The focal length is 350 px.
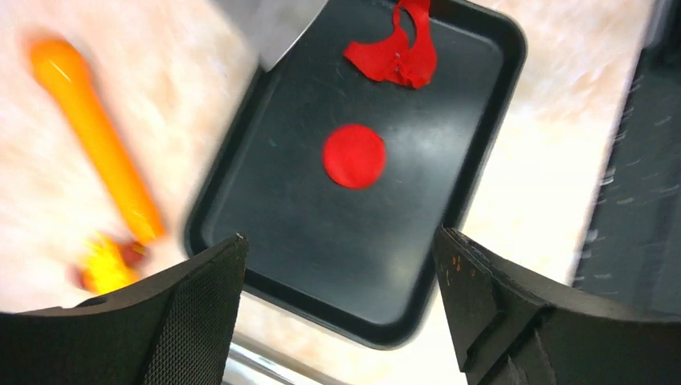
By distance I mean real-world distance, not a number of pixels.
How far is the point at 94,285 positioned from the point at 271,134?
0.720 feet

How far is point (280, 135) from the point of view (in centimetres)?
36.0

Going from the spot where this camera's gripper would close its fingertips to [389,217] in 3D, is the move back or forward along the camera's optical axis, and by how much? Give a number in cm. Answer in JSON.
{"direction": "forward", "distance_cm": 19.5}

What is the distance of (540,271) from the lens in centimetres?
33.3

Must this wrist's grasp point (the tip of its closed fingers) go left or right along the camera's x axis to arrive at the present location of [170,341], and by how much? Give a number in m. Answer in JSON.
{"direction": "left", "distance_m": 0.040}

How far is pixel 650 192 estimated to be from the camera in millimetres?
335

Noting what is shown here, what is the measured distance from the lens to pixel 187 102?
0.37 metres

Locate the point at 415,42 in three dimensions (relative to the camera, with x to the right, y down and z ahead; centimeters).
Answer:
(7.3, -15.7, 36.1)

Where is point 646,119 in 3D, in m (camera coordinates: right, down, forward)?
(0.302, -0.073, 0.345)

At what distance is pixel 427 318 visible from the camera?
0.33m

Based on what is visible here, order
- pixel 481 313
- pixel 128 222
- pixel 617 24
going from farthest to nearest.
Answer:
1. pixel 617 24
2. pixel 128 222
3. pixel 481 313

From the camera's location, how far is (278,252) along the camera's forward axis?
0.34 metres

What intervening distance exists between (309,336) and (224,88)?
27.0 centimetres

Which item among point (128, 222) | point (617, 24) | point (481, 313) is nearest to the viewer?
point (481, 313)

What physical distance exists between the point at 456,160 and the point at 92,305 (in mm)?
328

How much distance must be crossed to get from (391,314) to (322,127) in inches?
7.77

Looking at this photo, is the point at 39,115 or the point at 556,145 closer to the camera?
the point at 556,145

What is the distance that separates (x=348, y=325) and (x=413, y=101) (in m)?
0.23

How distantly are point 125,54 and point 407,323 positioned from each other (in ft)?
1.34

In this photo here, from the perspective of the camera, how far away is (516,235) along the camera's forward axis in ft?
1.11

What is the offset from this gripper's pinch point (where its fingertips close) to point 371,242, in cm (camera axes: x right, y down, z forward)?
(2.5, 3.0, 19.3)

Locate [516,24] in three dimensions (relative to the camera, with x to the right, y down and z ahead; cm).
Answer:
(16.7, -16.5, 33.7)

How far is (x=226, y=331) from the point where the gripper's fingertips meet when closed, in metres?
0.06

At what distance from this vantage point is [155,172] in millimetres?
360

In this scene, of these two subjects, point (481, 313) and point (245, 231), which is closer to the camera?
point (481, 313)

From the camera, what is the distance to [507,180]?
0.34m

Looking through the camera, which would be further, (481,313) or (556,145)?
(556,145)
